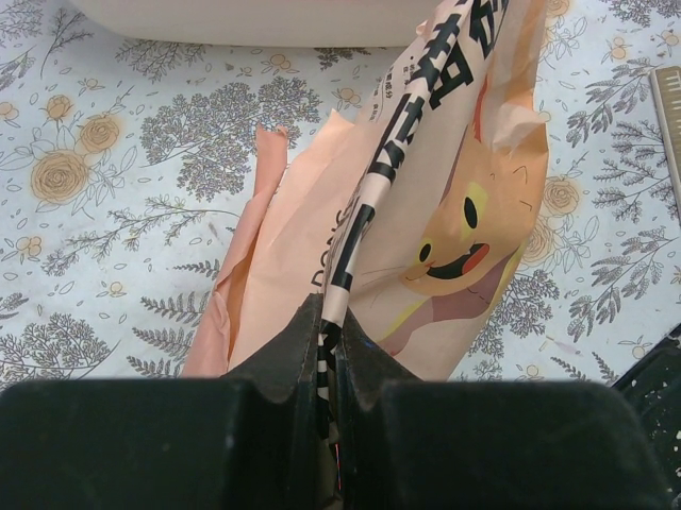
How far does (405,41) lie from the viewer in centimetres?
30.8

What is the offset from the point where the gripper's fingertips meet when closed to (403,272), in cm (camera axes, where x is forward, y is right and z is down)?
(0.4, 2.8, -1.3)

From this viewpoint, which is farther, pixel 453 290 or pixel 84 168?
pixel 84 168

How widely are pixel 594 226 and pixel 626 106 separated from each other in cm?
10.6

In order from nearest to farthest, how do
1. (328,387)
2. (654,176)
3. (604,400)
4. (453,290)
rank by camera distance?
(604,400) < (328,387) < (453,290) < (654,176)

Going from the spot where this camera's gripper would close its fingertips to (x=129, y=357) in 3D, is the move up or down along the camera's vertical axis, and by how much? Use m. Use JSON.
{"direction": "down", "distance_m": 0.044}

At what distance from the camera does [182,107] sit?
0.305 m

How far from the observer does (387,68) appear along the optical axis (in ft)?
1.042

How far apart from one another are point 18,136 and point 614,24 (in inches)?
18.39

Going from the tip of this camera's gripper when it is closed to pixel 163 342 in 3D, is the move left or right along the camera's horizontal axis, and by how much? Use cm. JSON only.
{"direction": "left", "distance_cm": 10.6}

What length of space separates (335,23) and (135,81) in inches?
6.10

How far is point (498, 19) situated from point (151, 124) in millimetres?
250

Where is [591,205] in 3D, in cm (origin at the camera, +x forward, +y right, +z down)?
(29.5, 18.5, -3.8)

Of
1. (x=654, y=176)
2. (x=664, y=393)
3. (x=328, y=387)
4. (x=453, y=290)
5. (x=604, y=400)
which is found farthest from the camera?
(x=654, y=176)

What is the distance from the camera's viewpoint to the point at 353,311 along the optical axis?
0.493 feet

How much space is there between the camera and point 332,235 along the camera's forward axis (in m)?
0.158

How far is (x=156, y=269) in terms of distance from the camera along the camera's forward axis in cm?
27.5

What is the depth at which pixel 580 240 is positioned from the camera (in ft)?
0.944

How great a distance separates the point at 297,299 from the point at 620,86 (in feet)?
1.065

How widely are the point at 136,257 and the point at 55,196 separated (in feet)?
0.246

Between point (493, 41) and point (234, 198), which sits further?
point (234, 198)

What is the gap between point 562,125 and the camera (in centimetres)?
31.0

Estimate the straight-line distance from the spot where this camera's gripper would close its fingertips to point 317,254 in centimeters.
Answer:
2.2

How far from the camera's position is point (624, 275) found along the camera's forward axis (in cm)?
28.2

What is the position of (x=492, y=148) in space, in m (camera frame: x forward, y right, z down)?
(0.182, 0.070, -0.048)

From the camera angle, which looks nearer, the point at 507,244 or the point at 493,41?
the point at 493,41

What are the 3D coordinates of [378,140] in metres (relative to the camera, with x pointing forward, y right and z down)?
(0.166, 0.018, -0.047)
